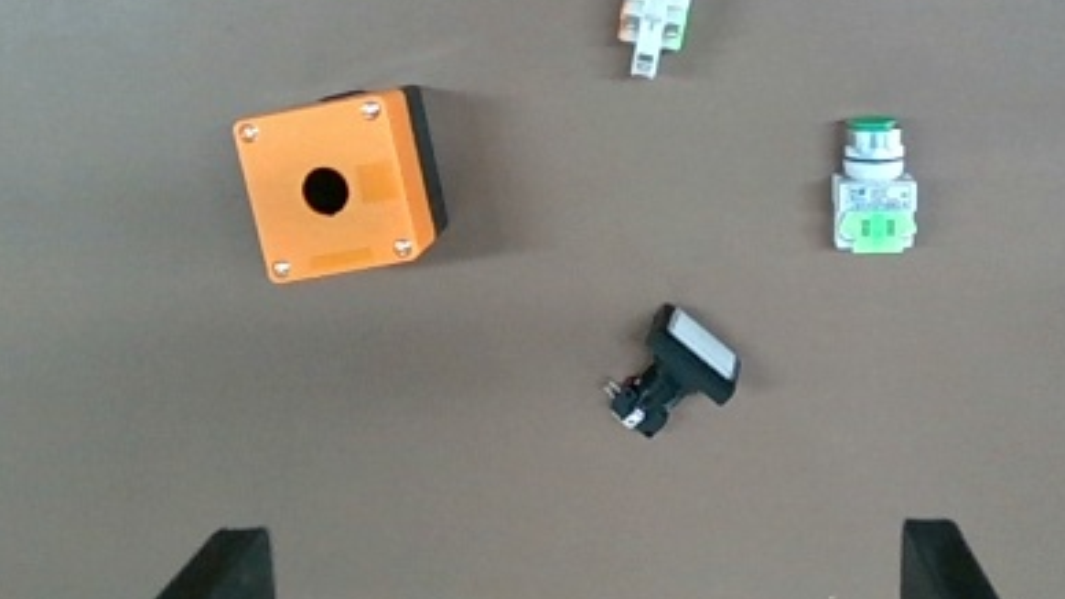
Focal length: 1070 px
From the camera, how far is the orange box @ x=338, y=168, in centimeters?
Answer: 48.0 cm
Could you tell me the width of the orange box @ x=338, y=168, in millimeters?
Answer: 86 mm
